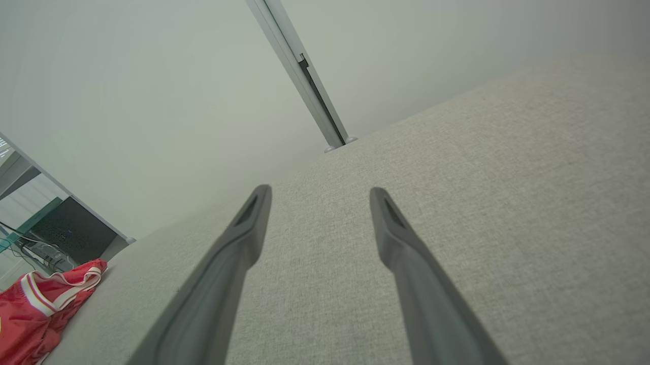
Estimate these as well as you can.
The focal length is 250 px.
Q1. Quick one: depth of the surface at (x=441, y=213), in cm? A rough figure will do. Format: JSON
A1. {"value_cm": 21}

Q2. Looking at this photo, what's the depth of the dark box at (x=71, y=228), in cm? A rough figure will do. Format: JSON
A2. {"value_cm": 176}

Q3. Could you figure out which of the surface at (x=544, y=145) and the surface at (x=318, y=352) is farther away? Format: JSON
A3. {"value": "surface at (x=544, y=145)"}

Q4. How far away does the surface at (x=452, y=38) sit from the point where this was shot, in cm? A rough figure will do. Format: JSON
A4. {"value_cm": 57}

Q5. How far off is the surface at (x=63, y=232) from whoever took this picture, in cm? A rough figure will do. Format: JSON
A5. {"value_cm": 170}

